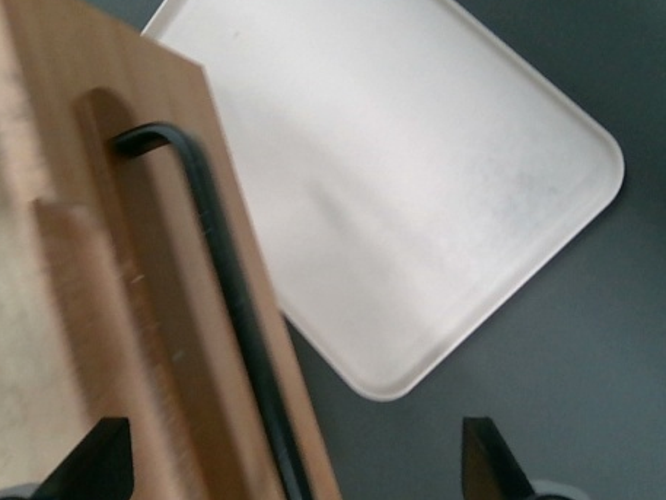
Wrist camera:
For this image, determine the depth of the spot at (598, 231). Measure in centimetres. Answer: The camera is 40.0 centimetres from the spot at (598, 231).
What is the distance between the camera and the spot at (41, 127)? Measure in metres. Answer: 0.172 metres, roughly.
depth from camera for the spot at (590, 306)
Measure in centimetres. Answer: 40.7 centimetres, roughly.
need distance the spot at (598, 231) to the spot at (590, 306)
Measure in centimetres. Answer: It comes to 5.5 centimetres.
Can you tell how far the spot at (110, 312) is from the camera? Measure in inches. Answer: Close to 7.1 inches.
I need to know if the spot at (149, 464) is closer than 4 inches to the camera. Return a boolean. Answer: false
